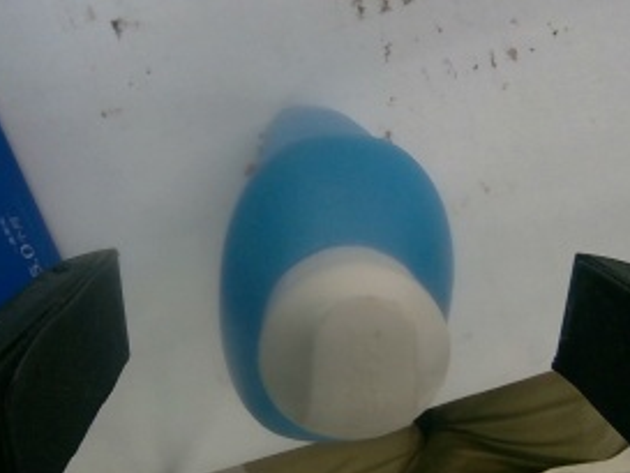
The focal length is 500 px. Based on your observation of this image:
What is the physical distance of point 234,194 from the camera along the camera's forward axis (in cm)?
26.5

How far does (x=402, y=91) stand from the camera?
257 millimetres

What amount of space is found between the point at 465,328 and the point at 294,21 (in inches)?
7.59

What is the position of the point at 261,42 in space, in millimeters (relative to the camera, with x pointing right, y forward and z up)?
(-26, 246, 95)

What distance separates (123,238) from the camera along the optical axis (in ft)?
0.871

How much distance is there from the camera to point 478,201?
0.275 meters

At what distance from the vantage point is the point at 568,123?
0.267m

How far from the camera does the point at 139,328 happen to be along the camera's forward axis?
0.917ft

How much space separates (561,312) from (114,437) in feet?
0.912

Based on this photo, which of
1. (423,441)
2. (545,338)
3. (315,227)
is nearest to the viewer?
(315,227)

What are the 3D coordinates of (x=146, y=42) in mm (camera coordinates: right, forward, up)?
(-83, 241, 95)

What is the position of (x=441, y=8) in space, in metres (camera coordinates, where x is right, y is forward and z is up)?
(0.062, 0.248, 0.112)

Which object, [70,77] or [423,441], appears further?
[423,441]

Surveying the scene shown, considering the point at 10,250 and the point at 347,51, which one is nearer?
the point at 10,250

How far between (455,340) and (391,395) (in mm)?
230

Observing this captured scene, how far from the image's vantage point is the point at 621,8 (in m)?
0.254

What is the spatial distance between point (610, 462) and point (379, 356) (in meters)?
0.465

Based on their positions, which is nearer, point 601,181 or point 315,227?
point 315,227

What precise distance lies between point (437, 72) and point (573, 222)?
11.3 centimetres

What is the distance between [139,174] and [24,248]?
0.217ft

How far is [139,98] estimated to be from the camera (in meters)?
0.248

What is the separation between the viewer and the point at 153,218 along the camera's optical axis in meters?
0.264

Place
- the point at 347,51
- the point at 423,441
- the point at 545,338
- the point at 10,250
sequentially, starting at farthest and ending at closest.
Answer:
the point at 423,441
the point at 545,338
the point at 347,51
the point at 10,250
